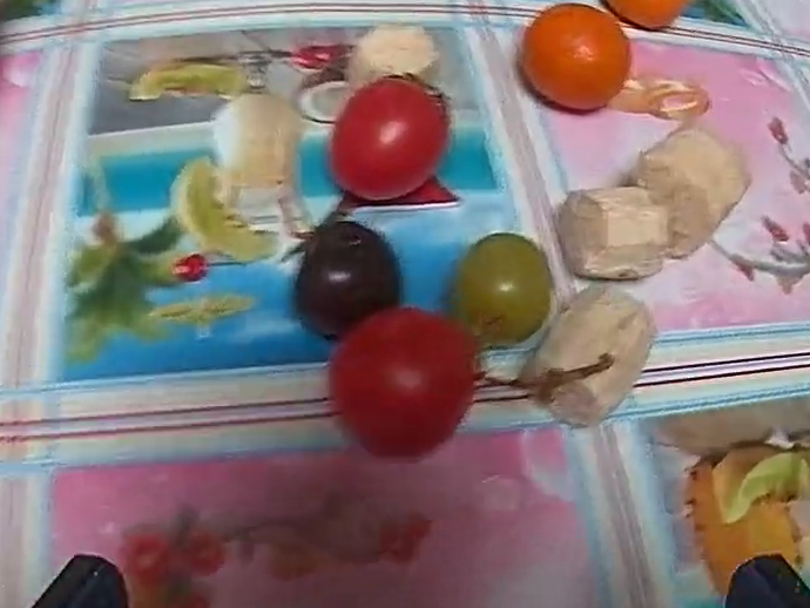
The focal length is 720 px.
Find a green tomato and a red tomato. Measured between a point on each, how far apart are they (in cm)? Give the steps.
Green tomato: at (497, 292), depth ≈ 16.4 cm
Red tomato: at (392, 128), depth ≈ 17.5 cm
Gap across the image ≈ 4.9 cm
Depth gap = 17.5 - 16.4 = 1.1 cm
Distance = sqrt(gap across the image^2 + depth gap^2) = sqrt(4.9^2 + 1.1^2) = 5.0 cm
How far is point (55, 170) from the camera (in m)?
0.183
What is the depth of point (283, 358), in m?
0.169
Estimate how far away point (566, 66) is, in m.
0.203
